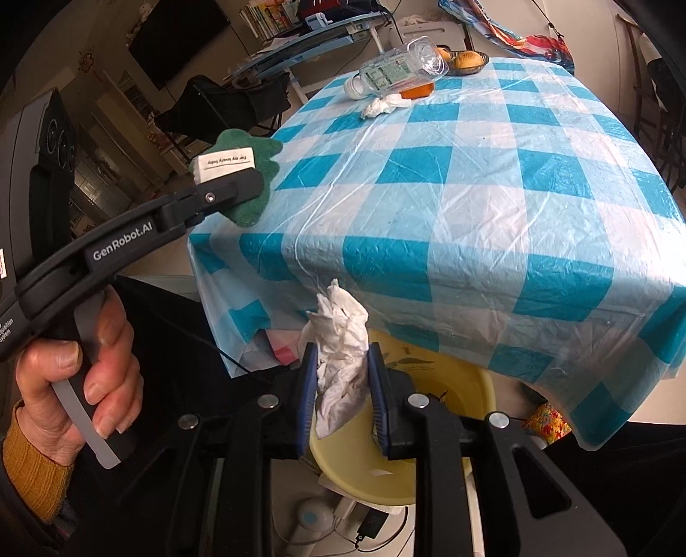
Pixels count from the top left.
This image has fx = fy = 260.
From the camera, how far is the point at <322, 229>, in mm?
Depth: 180 mm.

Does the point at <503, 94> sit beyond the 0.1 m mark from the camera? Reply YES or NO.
YES

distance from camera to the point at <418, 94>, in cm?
I'd say 25.3 cm.

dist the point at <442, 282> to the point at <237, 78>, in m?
Around 1.734 m, point to point.

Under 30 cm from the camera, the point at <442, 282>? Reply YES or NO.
YES

